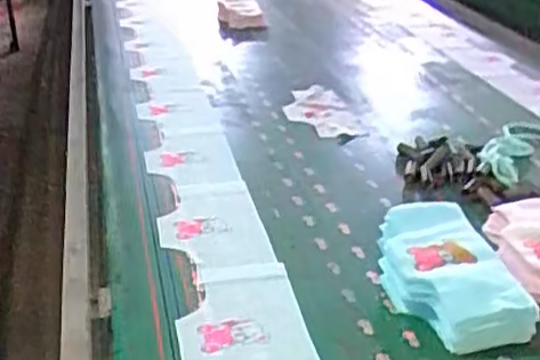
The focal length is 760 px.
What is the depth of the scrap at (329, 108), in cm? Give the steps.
Opposite edges: (291, 92), (366, 133)
Actual size ≈ 19.3 cm
Size in pixels = √((366 − 291)² + (133 − 92)²) = 85 px
Distance from the camera = focal length × actual size / size in pixels = 760 × 19.3 / 85 = 172.6 cm
